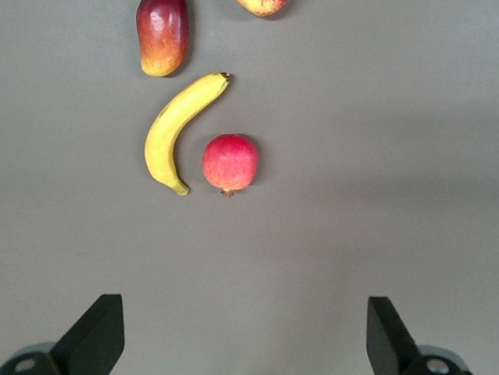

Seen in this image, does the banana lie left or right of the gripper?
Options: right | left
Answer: left
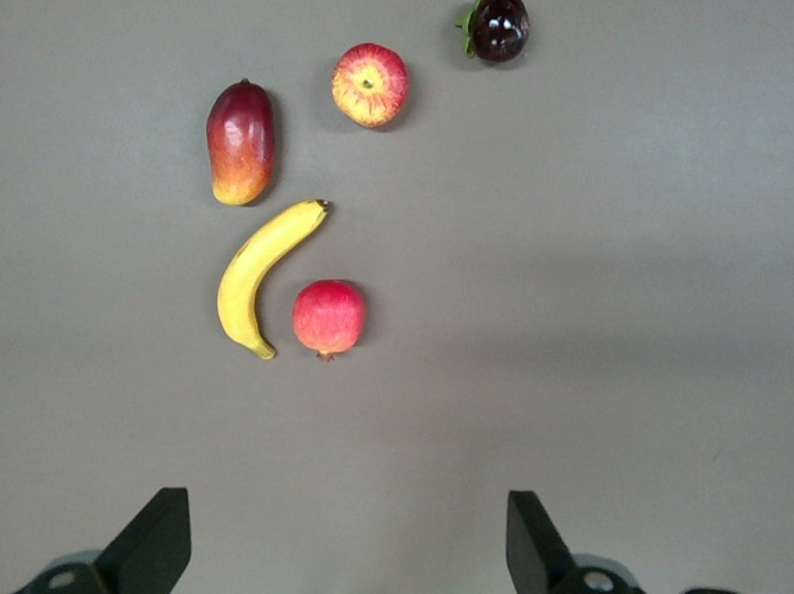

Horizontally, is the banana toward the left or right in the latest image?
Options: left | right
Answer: left
